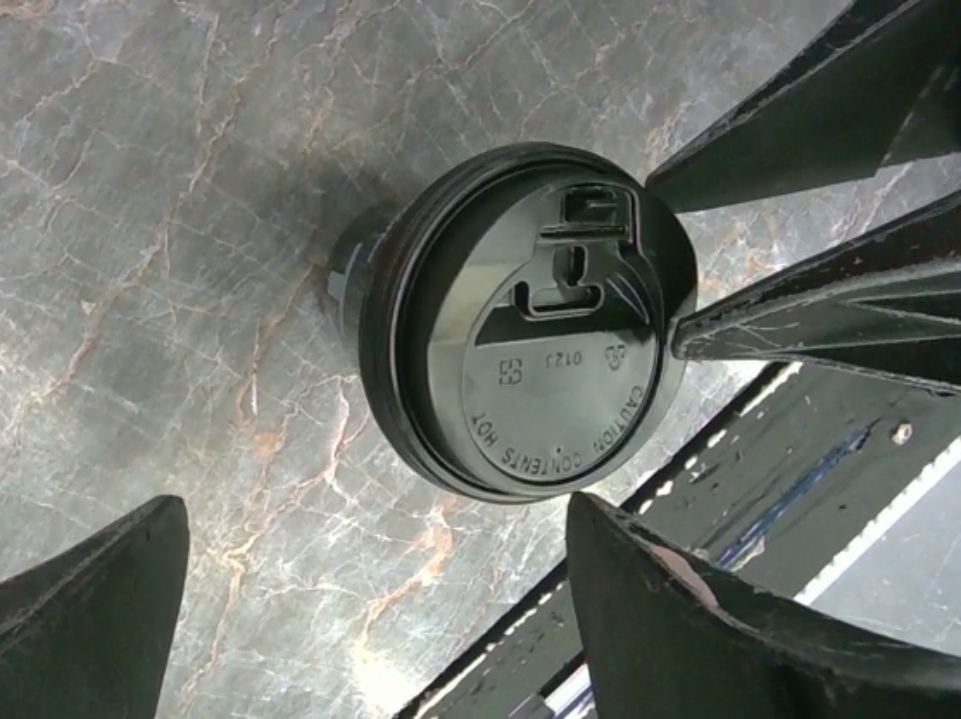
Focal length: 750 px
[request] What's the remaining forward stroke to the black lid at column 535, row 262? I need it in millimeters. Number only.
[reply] 52
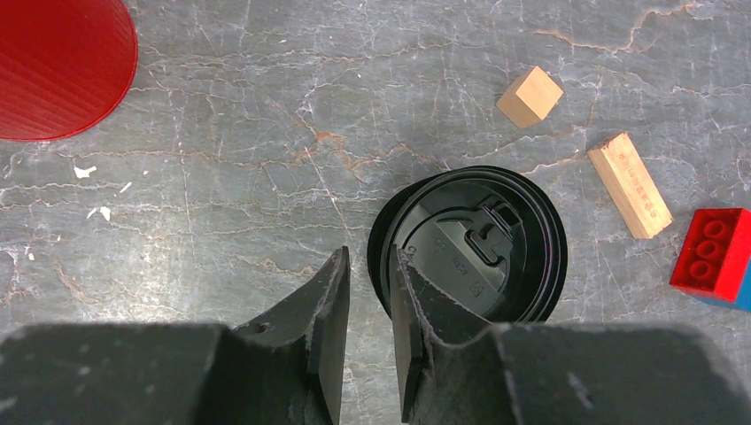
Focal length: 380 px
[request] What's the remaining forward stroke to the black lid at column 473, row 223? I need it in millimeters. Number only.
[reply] 34
